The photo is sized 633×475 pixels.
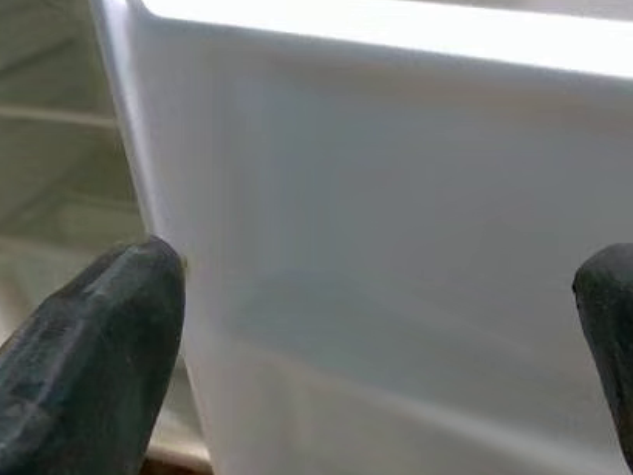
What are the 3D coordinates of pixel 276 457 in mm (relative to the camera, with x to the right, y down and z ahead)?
(-28, 155, 444)

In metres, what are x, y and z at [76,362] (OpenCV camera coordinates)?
(-0.025, 0.013, 0.066)

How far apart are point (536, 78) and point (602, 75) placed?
2.0cm

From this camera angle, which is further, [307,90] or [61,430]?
[307,90]

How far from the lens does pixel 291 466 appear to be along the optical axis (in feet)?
1.447

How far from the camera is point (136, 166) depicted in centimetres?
32.4

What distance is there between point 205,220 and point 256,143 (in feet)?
0.216

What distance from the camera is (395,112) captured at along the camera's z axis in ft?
0.768

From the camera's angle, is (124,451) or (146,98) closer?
(124,451)

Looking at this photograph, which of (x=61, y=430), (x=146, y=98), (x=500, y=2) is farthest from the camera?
(x=146, y=98)

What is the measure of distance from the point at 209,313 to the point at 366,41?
204 mm

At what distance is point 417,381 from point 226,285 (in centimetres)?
11.6

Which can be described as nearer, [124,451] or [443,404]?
[124,451]

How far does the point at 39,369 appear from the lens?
0.211 ft

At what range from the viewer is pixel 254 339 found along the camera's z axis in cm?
37.0

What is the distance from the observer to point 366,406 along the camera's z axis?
36.1 centimetres

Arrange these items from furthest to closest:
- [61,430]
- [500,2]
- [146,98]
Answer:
[146,98], [500,2], [61,430]

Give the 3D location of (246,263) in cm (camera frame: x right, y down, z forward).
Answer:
(-3.7, 1.4, 33.5)

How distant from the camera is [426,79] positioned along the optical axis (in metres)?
0.219

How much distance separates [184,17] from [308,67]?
0.060 metres

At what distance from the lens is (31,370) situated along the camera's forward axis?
64 millimetres

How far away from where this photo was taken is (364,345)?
1.094 ft
